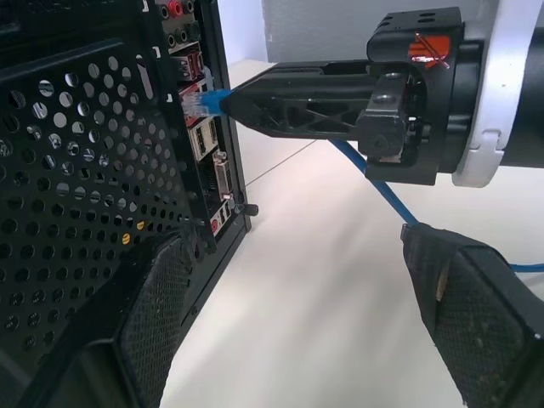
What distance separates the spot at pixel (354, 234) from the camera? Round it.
~11 inches
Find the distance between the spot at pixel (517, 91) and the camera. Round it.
~4 inches
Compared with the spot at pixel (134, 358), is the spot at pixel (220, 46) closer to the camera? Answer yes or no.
No
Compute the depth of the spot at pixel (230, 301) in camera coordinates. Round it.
~9 inches
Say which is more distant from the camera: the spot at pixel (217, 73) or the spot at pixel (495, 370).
The spot at pixel (217, 73)
